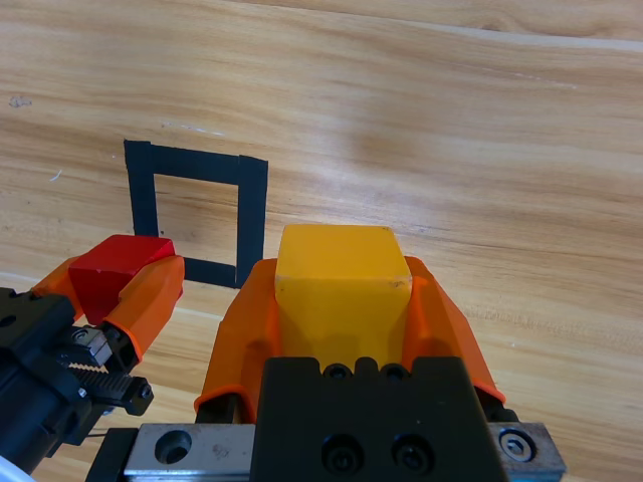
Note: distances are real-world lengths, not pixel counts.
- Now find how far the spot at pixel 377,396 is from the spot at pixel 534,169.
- Roughly 0.208 metres.
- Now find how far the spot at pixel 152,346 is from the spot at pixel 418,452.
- Roughly 0.325 metres.
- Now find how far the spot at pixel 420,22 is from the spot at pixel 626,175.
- Roughly 0.145 metres.
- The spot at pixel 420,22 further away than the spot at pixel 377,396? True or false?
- True.
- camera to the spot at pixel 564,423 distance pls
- Roughly 0.301 metres.
